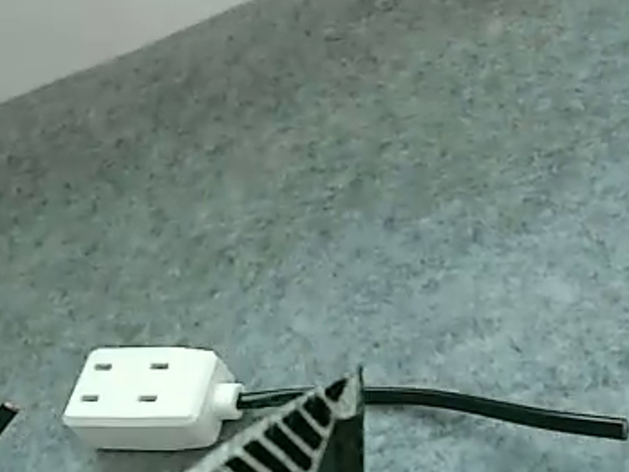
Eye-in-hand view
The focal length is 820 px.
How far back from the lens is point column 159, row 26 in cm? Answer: 45.7 cm.
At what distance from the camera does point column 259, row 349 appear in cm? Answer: 27.6 cm.
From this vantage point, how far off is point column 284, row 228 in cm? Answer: 31.2 cm.
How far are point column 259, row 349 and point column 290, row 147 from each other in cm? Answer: 10.1 cm.
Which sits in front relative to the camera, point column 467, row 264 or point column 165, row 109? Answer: Point column 467, row 264.
